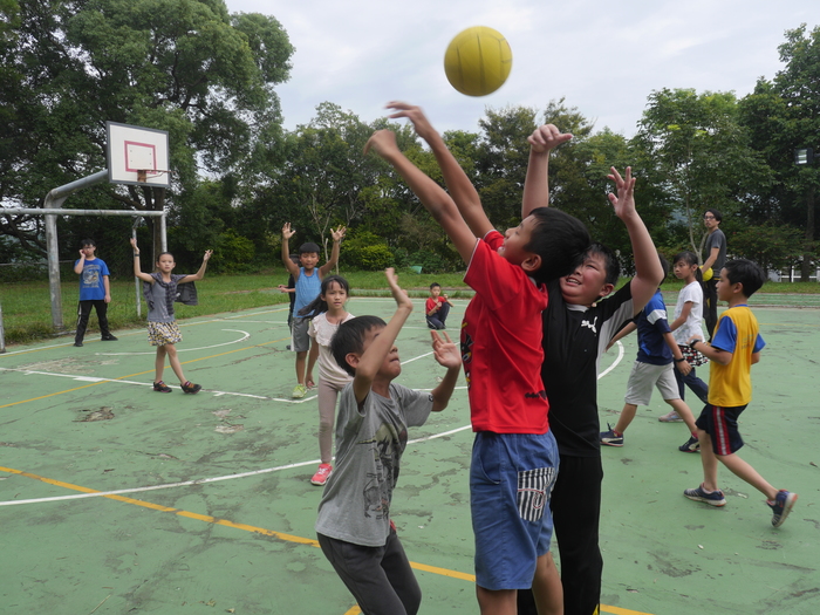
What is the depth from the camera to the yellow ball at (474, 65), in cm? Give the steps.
Opposite edges: (478, 26), (478, 96)
Real size parallel to the image plane: about 30.9 cm
Size in the image = 96 - 26 = 70 px
Focal length: about 570 px
Depth = focal length * real size / size in the image = 570 * 30.9 / 70 = 251.6 cm
